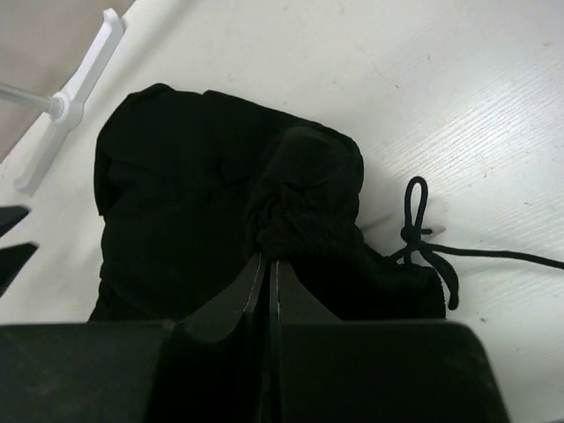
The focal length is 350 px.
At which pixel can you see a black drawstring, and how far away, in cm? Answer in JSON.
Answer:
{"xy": [410, 235], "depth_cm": 31.7}

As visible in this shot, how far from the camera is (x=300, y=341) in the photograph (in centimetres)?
3.1

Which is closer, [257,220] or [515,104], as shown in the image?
[257,220]

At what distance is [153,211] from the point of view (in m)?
0.417

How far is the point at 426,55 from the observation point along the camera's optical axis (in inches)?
12.93

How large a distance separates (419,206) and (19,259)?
485mm

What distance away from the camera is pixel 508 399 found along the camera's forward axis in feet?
0.892

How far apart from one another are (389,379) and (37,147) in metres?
0.760

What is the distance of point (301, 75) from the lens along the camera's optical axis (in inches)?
15.45

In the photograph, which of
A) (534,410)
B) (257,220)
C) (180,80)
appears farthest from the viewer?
(180,80)

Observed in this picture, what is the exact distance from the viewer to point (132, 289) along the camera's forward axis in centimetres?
41.3

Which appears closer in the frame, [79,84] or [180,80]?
[180,80]

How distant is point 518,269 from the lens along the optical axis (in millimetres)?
278

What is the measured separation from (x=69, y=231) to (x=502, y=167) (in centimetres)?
62.5

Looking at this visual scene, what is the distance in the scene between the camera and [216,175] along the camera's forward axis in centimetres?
39.6

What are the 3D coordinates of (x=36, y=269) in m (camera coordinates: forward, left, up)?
(0.615, 0.451, -0.103)

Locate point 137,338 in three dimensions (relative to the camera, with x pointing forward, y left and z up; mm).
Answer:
(32, 14, -12)

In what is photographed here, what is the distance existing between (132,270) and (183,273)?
7.3 centimetres
